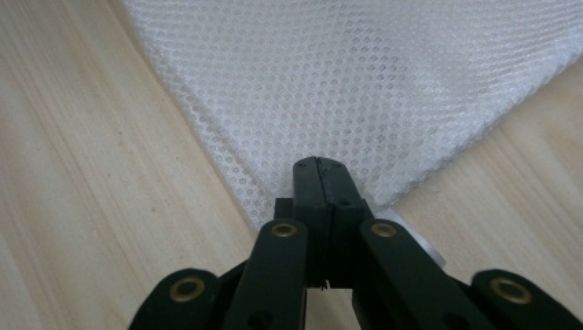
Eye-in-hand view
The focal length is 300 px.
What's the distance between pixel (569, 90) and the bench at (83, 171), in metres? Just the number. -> 0.199
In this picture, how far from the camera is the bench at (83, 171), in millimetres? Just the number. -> 120
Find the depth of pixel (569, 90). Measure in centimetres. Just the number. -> 12.0
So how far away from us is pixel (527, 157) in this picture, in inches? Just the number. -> 4.5
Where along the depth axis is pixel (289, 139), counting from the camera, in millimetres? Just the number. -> 107
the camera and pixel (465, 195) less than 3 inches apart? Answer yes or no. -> No
